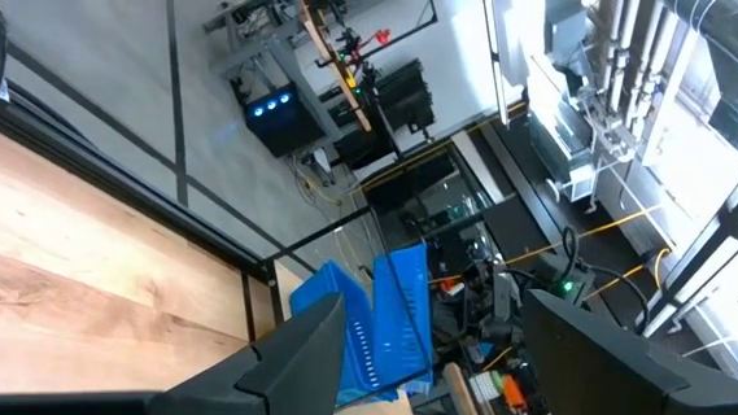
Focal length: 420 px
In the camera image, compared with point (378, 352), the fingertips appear higher.
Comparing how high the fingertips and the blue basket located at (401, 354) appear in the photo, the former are higher.
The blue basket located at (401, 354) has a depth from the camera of 38.8 cm.
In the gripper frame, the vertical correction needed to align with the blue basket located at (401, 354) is 17.8 cm down.
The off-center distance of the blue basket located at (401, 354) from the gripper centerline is 0.6 cm to the left.
